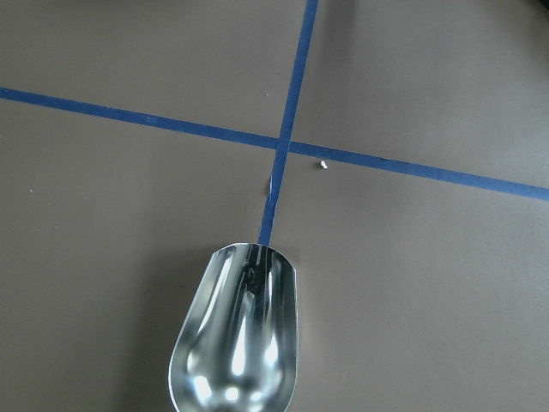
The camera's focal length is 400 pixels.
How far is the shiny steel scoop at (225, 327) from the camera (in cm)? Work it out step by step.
Actual span ~ 9.1 cm
Endpoints: (182, 327), (296, 327)
Apparent span = 296 - 182 = 114 px
Distance from the camera = focal length * actual span / apparent span = 400 * 9.1 / 114 = 31.9 cm
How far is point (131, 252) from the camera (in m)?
0.35
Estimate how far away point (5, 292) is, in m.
0.35
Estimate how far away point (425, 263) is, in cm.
33.9
